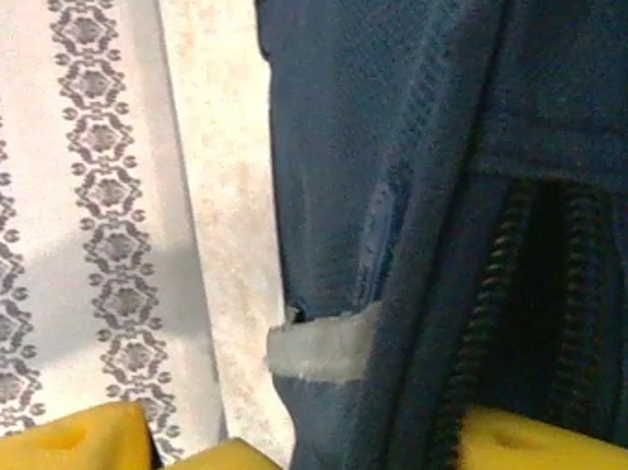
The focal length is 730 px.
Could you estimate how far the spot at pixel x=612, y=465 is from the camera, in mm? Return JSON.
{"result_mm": 76}

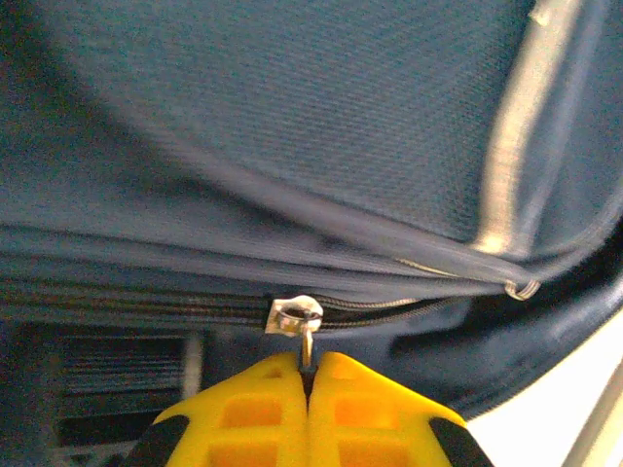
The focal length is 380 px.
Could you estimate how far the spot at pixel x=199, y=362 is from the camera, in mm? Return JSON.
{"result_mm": 97}

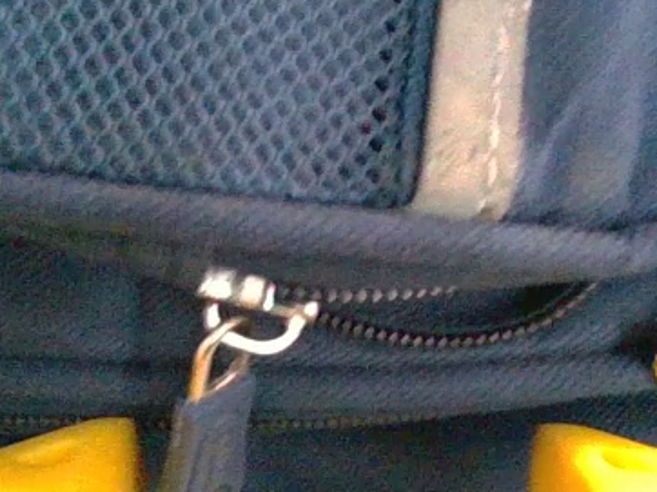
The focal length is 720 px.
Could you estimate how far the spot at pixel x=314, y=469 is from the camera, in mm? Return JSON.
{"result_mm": 104}

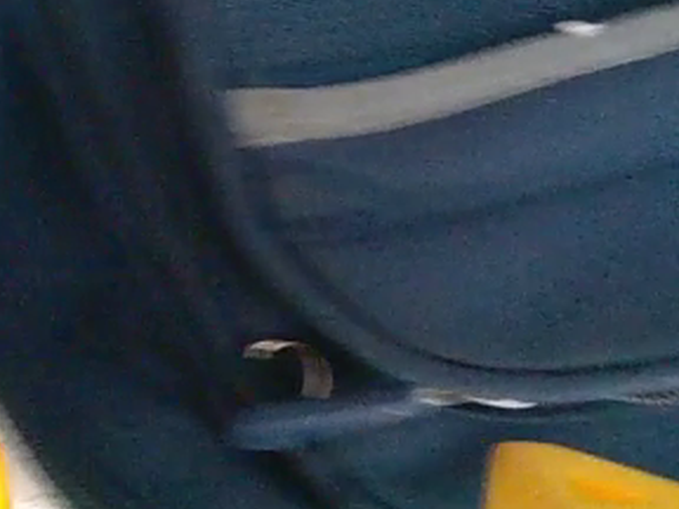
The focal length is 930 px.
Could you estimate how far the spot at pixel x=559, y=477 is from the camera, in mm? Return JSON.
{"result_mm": 86}

